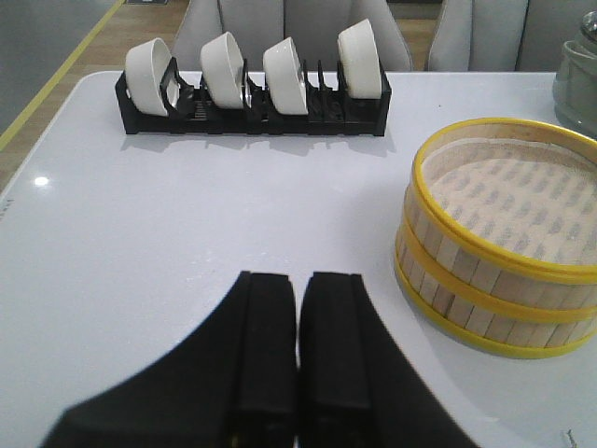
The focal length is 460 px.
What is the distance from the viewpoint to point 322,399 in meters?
0.074

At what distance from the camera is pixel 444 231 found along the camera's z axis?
1.284 ft

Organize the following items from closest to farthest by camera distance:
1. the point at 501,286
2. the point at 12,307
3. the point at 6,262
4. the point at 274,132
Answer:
1. the point at 501,286
2. the point at 12,307
3. the point at 6,262
4. the point at 274,132

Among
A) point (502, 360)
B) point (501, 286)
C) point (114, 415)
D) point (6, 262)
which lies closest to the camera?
point (114, 415)

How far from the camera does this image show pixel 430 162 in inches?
18.32

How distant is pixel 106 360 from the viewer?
1.376ft

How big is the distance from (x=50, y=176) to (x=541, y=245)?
23.27 inches

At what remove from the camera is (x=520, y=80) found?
877mm

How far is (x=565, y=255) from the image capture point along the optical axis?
39.2 centimetres

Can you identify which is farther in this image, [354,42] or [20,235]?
[354,42]

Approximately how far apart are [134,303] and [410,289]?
282 mm

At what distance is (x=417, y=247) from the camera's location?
44.4 cm

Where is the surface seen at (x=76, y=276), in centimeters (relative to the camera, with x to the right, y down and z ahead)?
(-23.7, 7.8, 49.1)

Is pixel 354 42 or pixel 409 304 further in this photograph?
pixel 354 42

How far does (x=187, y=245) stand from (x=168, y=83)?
30.5cm

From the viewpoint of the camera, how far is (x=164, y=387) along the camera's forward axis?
0.068 m

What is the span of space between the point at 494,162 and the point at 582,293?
17.5cm

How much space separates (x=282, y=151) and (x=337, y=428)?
62.1cm

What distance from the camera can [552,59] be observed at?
1.042 metres

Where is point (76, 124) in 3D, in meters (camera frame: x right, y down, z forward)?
(-0.348, -0.122, 0.719)

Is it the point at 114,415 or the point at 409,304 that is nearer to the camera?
the point at 114,415

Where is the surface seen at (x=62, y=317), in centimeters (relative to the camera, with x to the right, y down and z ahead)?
(-23.2, 11.2, 45.2)

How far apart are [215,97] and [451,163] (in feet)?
1.212
